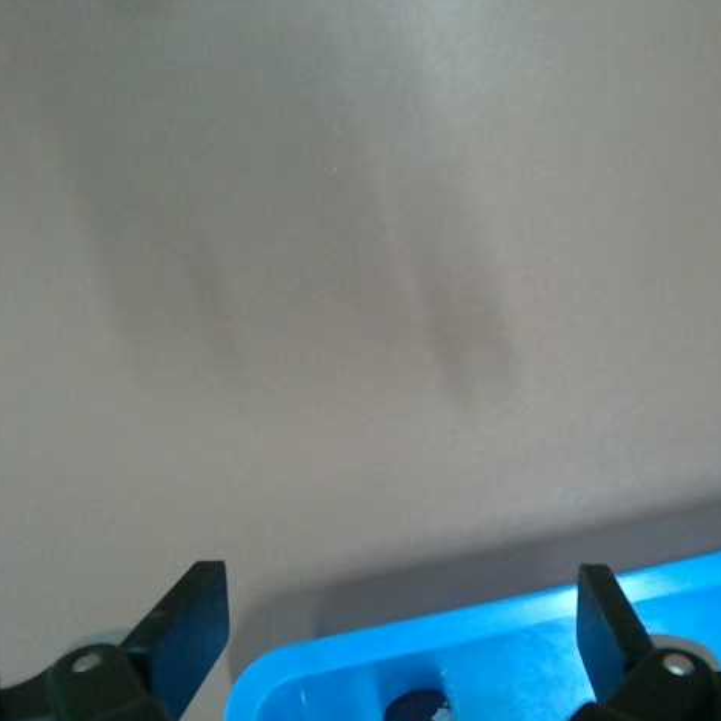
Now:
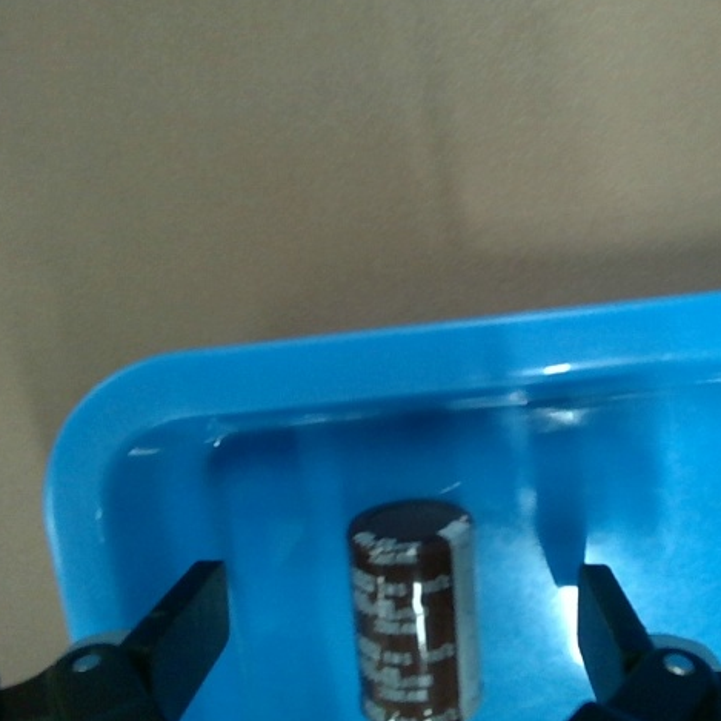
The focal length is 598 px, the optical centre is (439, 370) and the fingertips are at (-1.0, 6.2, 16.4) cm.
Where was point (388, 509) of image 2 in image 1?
[404, 701]
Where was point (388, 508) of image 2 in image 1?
[404, 700]
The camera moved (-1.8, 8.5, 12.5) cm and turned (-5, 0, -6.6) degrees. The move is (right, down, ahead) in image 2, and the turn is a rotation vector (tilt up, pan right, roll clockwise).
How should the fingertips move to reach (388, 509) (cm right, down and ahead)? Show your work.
Match in image 1: (404, 701)
Lens distortion: small
Corrected for the turn = (404, 701) rotated by (5, 0, 6.6) degrees = (372, 630)
Parallax in y = 630 − 509 = 121 px
Pixels from centre = 630 − 370 = 260 px
Depth = (focal length × move down − pixels from centre × move ahead) ÷ parallax = (598 × 8.5 − 260 × 12.5) ÷ 121 = (5083 − 3250) ÷ 121 = 1833 ÷ 121 = 15.1 cm
Right of the camera = (x − centre x) × depth ÷ focal length = (388 − 439) × 15.1 ÷ 598 = -1.3 cm
Down from the camera = (y − centre y) × depth ÷ focal length = (509 − 370) × 15.1 ÷ 598 = 3.5 cm
From the fingertips = (right, down, depth) − fingertips = (-1.3, 3.5, 15.1) − (-1.0, 6.2, 16.4) = (-0.3, -2.7, -1.3) cm
If I closed now, would that point be between the fingertips? no
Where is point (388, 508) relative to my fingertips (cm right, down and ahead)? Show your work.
Match in image 1: (404, 700)
Lens distortion: small
Corrected for the turn = (404, 700) rotated by (5, 0, 6.6) degrees = (372, 629)
Parallax in y = 629 − 508 = 121 px
Pixels from centre = 629 − 370 = 259 px
Depth = (focal length × move down − pixels from centre × move ahead) ÷ parallax = (598 × 8.5 − 259 × 12.5) ÷ 121 = (5083 − 3237.5) ÷ 121 = 1845.5 ÷ 121 = 15.3 cm
Right of the camera = (x − centre x) × depth ÷ focal length = (388 − 439) × 15.3 ÷ 598 = -1.3 cm
Down from the camera = (y − centre y) × depth ÷ focal length = (508 − 370) × 15.3 ÷ 598 = 3.5 cm
From the fingertips = (right, down, depth) − fingertips = (-1.3, 3.5, 15.3) − (-1.0, 6.2, 16.4) = (-0.3, -2.7, -1.1) cm
If I closed now, would that point be between the fingertips? no
